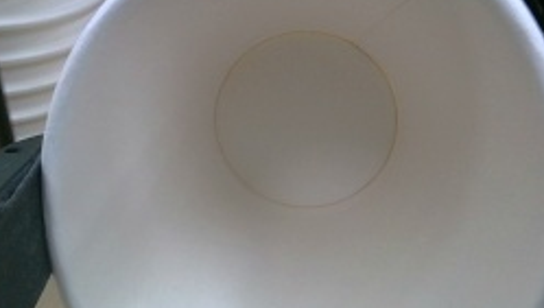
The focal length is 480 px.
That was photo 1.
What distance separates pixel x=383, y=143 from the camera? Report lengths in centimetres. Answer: approx. 10.4 centimetres
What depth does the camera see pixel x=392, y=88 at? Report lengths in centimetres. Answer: approx. 9.9 centimetres
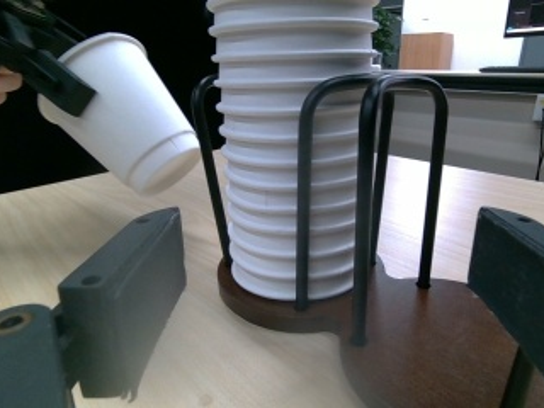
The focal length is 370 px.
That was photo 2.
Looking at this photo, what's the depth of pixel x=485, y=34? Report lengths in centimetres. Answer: approx. 368.4 centimetres
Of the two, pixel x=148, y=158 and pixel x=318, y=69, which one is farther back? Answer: pixel x=148, y=158
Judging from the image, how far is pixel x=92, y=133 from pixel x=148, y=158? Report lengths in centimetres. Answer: approx. 4.2 centimetres
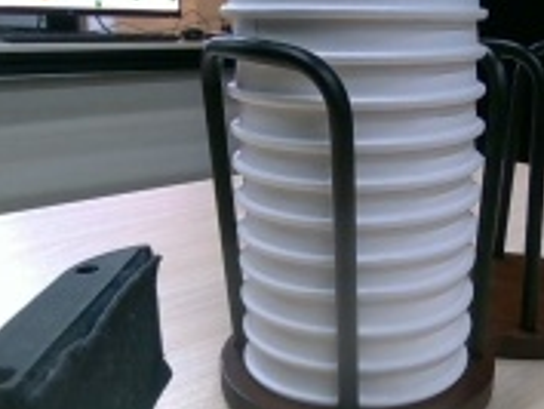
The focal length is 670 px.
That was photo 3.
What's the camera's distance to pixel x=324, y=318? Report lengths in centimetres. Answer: approx. 21.6 centimetres
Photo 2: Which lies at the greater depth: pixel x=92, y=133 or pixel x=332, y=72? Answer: pixel x=92, y=133
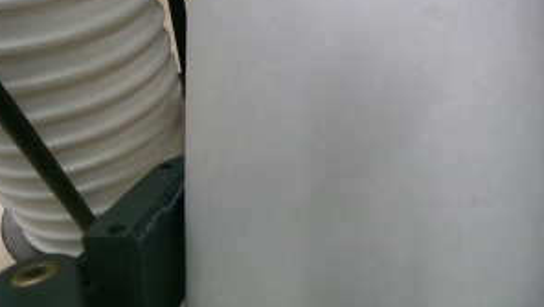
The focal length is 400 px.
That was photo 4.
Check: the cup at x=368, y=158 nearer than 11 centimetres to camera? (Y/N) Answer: Y
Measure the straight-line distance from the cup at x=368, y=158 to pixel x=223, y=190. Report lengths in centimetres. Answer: approx. 2.4 centimetres
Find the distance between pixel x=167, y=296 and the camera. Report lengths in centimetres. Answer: approx. 7.4 centimetres
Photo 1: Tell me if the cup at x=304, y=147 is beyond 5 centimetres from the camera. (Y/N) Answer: Y
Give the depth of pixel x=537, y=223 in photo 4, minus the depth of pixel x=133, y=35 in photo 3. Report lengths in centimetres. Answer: -162.4 centimetres
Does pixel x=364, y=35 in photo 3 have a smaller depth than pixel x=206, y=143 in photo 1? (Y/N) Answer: N
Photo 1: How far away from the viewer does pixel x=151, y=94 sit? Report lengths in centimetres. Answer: approx. 8.4 centimetres
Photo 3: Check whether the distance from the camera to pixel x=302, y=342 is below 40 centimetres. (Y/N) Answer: Y
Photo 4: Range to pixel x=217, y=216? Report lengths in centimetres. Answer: approx. 6.5 centimetres
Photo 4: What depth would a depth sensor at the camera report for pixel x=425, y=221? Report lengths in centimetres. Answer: approx. 5.2 centimetres
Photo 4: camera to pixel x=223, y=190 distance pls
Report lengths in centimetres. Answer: approx. 6.3 centimetres
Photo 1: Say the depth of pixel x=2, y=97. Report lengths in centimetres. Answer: approx. 13.6 centimetres
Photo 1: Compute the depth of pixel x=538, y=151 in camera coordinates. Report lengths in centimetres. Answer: approx. 6.6 centimetres
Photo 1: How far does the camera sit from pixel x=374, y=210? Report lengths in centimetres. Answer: approx. 10.1 centimetres
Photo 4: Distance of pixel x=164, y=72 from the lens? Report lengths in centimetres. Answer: approx. 16.9 centimetres
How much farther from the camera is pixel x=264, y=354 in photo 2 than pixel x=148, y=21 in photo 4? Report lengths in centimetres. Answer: 3.2 centimetres
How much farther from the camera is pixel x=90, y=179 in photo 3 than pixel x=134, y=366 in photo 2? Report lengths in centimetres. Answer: 153.6 centimetres
